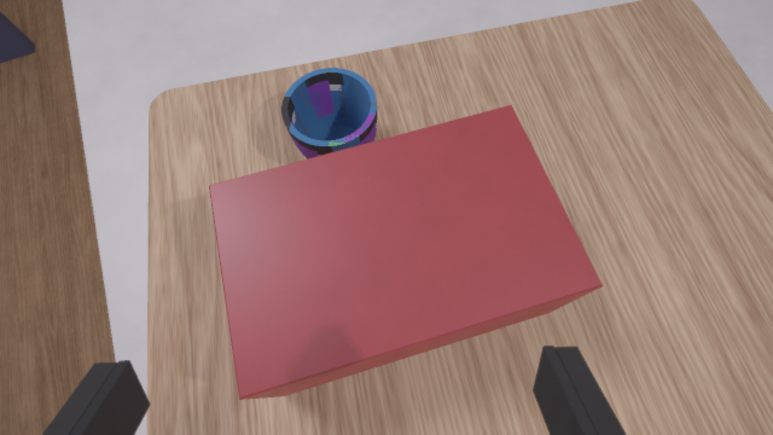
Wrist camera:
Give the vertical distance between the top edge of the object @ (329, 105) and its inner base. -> Approximately 4.4 centimeters.
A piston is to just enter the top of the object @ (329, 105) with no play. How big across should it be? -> Approximately 4.9 centimeters.
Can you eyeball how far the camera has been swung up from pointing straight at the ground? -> Approximately 22°.
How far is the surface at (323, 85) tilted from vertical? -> Approximately 2°.
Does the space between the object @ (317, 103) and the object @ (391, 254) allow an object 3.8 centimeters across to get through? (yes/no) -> No.
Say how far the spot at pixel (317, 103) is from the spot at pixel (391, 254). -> Approximately 13.7 centimeters.
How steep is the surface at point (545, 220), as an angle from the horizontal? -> Approximately 0°.
